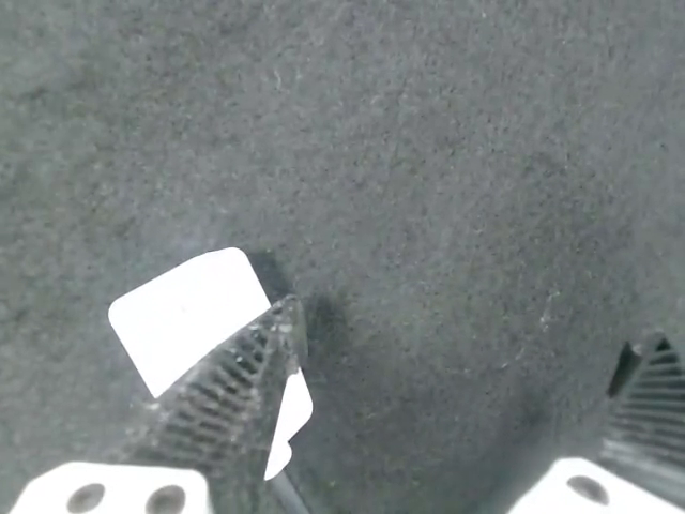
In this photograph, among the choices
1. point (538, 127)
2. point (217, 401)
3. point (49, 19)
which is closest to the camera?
point (217, 401)

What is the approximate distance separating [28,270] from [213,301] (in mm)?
45

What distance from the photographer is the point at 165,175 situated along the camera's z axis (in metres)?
0.123

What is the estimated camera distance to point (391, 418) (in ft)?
0.455

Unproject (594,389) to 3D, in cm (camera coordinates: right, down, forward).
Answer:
(7.8, 4.2, 14.8)

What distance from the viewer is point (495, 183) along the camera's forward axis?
0.450 feet

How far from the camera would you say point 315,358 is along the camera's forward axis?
0.134 m

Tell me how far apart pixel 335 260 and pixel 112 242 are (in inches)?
2.24

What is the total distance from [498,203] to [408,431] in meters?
0.070

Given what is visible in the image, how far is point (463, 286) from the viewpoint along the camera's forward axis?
0.139 metres

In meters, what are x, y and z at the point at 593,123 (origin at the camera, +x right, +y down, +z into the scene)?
(0.074, -0.036, 0.140)

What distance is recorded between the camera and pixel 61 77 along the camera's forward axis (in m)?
0.117

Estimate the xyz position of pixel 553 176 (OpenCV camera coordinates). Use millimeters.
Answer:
(62, -21, 140)

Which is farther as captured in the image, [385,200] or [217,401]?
[385,200]

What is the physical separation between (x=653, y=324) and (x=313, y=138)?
0.386 feet

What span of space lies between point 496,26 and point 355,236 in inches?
2.71

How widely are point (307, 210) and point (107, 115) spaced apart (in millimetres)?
54

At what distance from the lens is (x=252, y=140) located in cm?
12.6

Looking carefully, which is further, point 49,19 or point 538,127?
point 538,127

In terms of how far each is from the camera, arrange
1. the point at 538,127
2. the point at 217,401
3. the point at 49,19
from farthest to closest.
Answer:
the point at 538,127 → the point at 49,19 → the point at 217,401

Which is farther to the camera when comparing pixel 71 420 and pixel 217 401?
pixel 71 420

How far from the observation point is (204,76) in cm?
12.2

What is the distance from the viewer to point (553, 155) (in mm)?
139
